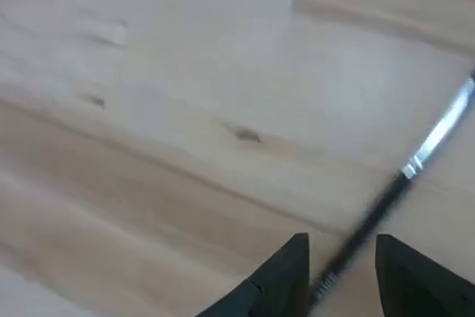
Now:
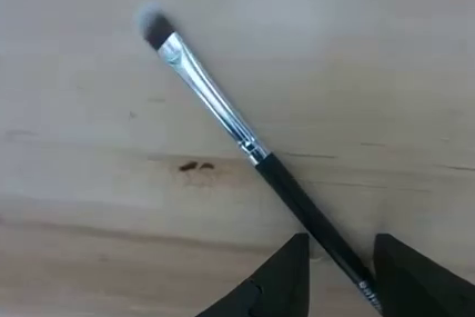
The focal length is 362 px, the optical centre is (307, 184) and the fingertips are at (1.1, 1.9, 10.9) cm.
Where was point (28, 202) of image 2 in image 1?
[131, 134]
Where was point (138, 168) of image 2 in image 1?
[212, 129]
